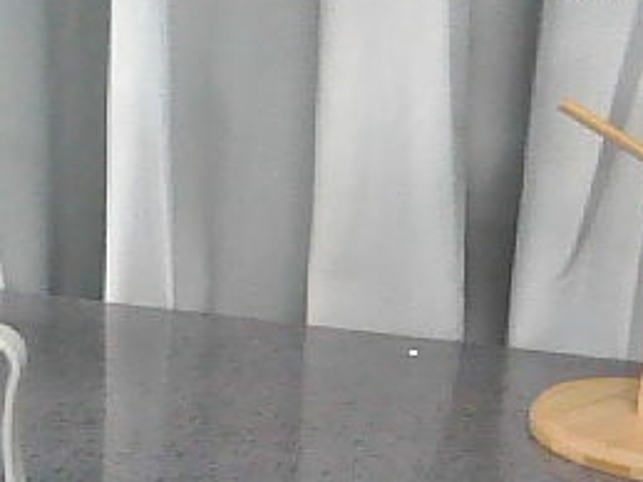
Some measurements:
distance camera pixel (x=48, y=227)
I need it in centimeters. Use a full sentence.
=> Pixel (x=48, y=227) has a depth from the camera of 85.8 centimeters.
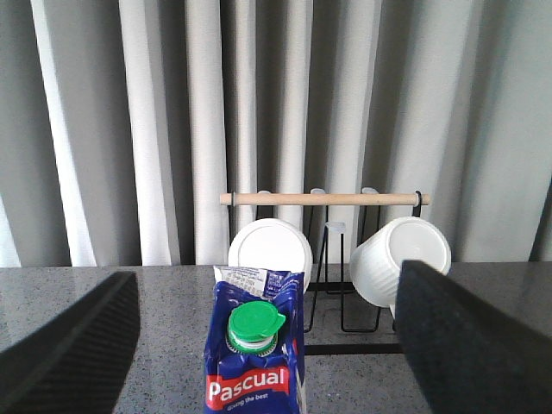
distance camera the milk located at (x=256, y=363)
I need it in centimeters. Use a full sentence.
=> The milk located at (x=256, y=363) has a depth from the camera of 24.7 centimeters.
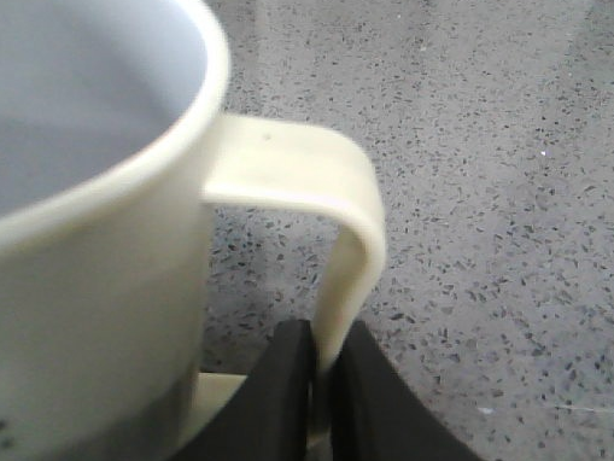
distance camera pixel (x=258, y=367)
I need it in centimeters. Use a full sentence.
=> Pixel (x=258, y=367) has a depth from the camera of 9.3 centimeters.
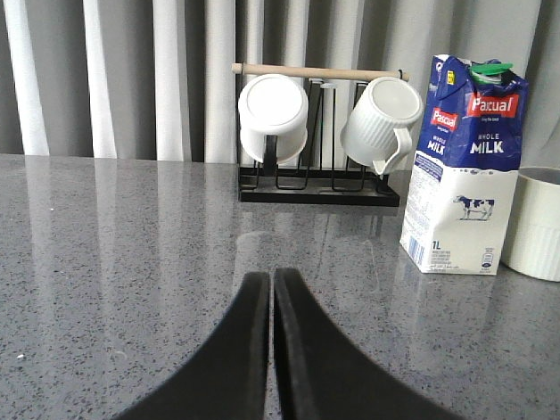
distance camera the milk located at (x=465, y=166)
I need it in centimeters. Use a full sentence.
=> The milk located at (x=465, y=166) has a depth from the camera of 39.0 centimeters.
